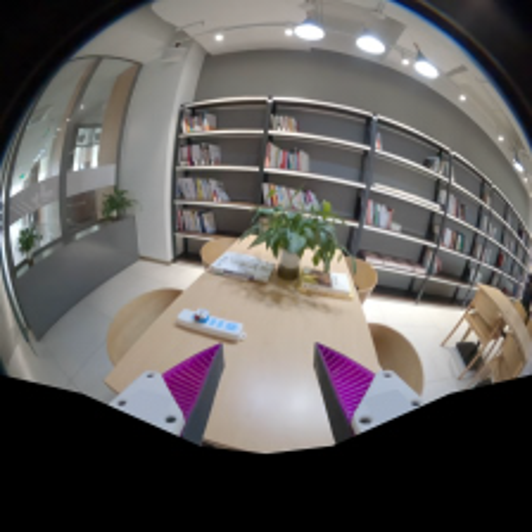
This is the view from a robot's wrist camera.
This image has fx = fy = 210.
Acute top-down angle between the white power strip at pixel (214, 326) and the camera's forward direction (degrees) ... 82°
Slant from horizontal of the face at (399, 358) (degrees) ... 71°
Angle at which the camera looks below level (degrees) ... 26°
